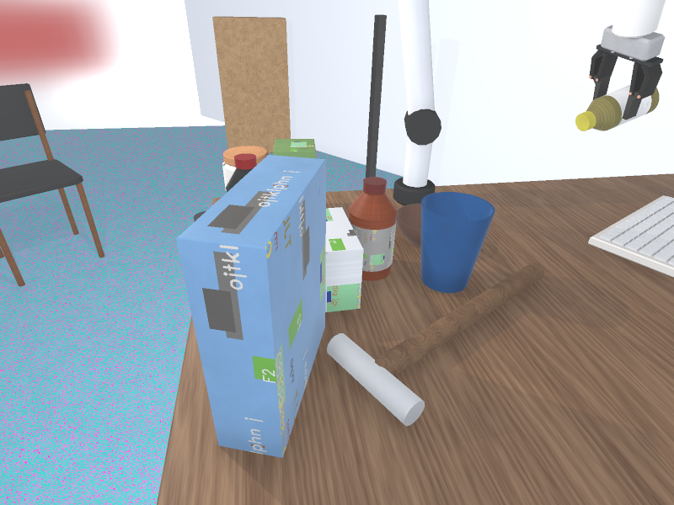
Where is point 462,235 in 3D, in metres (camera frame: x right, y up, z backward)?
(0.147, 0.020, -0.485)

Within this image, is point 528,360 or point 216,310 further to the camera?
point 528,360

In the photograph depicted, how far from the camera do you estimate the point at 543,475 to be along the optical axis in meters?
0.330

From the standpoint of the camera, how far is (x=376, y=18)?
2099 mm

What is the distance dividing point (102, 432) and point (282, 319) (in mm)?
1392

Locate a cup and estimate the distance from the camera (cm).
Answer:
[452, 238], 49.1 cm

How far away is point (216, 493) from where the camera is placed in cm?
31.4

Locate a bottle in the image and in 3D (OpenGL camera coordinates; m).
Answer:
[374,228], at (0.047, 0.030, -0.522)

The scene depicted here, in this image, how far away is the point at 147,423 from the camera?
137.6cm

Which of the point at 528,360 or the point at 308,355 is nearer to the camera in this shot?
the point at 308,355

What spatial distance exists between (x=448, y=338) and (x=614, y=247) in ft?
1.217

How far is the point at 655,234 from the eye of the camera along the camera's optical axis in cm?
66.1

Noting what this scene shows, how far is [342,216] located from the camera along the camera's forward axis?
1.756 ft

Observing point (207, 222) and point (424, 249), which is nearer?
point (207, 222)

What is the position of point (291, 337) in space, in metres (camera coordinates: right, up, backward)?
(-0.035, -0.066, -0.323)

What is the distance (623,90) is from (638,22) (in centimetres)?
12.6

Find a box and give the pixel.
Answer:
[259,298]

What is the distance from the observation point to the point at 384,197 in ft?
1.719

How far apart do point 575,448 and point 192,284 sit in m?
0.342

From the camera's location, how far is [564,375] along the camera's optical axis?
0.422 metres
